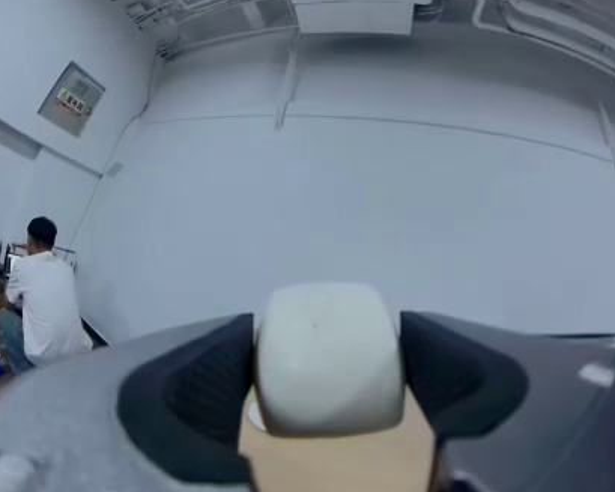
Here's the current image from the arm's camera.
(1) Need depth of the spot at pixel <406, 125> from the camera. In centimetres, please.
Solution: Around 114.4cm.
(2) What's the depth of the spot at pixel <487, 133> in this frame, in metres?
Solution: Around 1.027m.
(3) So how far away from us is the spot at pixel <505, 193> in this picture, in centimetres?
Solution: Around 97.8cm.
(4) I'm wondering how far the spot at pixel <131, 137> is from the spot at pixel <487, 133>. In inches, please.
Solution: Around 111.5in.
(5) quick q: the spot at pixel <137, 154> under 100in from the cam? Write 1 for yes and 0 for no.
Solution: 1
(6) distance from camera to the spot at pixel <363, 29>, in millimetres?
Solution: Around 1056mm.
